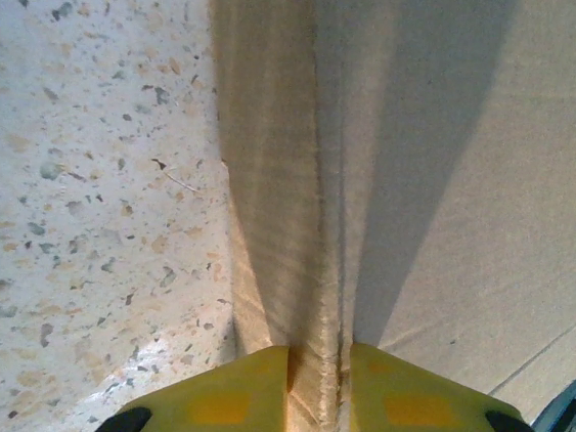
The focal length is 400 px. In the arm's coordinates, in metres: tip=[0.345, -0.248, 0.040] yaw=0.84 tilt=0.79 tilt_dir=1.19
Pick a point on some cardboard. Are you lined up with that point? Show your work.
Cardboard: at (427, 135)
Where the gripper would land, going straight down: (315, 369)
Gap right in the image ≈ 0.044 m
Gap up in the image ≈ 0.053 m
Image right, in the arm's axes = (cos(yaw), sin(yaw)) = (cos(0.84), sin(0.84)) = (0.667, 0.745)
Image up, in the arm's axes = (-sin(yaw), cos(yaw)) = (-0.745, 0.667)
Move = gap right × image right + gap up × image up = 0.044 × (0.667, 0.745) + 0.053 × (-0.745, 0.667) = (-0.010, 0.068) m
New position = tip + move = (0.345, -0.248) + (-0.010, 0.068) = (0.335, -0.180) m
Distance to move = √((-0.010)² + 0.068²) = 0.069 m
Lined up (within 0.02 m)? 0.069 ≥ 0.02, so no
